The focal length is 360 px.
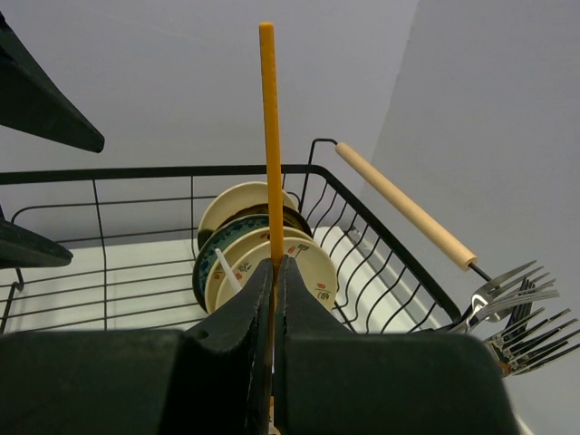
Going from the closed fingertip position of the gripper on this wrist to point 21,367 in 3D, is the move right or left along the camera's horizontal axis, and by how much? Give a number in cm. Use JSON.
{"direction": "left", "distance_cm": 1.9}

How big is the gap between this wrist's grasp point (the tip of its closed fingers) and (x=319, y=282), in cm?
30.4

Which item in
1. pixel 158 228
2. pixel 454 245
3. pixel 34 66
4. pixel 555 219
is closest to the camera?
pixel 34 66

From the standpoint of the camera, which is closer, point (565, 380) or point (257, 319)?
point (257, 319)

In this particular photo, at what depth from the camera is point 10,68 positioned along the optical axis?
18.6 cm

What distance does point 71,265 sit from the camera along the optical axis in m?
0.485

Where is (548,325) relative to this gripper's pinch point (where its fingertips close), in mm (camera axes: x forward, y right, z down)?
(80, 172, 49)

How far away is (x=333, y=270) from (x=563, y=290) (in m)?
0.246

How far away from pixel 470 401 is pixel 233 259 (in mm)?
370

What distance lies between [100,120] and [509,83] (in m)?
0.514

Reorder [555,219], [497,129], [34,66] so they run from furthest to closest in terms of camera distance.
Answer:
[497,129] > [555,219] > [34,66]

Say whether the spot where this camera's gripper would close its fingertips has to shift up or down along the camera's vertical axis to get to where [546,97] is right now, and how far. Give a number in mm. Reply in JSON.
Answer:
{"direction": "up", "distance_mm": 151}

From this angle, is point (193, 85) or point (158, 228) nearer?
point (193, 85)

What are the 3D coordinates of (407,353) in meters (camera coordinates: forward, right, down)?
(0.033, 0.011, 0.012)

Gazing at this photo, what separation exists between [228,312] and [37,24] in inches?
18.59

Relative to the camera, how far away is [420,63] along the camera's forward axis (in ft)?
1.777

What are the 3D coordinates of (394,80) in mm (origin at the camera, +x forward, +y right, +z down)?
(592, 171, -233)

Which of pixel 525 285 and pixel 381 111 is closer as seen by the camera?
pixel 525 285

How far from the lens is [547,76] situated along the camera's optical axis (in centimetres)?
37.8

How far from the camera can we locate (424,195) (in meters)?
0.556

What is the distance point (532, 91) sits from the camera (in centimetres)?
39.4

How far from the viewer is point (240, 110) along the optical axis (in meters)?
0.529

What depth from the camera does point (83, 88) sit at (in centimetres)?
44.4

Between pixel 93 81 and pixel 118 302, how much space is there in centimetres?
28.0

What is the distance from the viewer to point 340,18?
50.4 centimetres

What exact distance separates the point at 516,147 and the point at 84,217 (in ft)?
1.957

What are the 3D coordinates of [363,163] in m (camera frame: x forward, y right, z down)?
(0.455, 0.091, -0.072)
